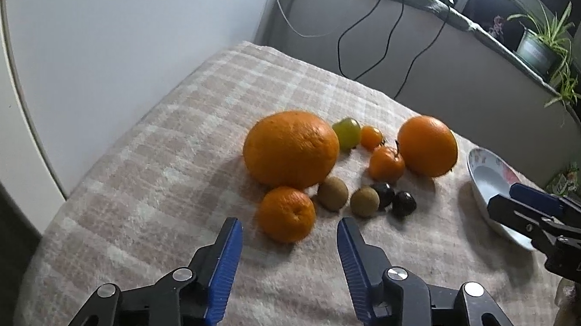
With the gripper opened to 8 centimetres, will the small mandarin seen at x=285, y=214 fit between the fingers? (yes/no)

yes

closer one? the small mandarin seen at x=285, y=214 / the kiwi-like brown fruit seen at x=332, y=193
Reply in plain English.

The nearer one is the small mandarin.

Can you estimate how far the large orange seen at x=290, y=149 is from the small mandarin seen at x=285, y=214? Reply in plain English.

4.9 centimetres or so.

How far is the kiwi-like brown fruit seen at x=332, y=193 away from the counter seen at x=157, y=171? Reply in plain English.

Looks like 15.5 centimetres.

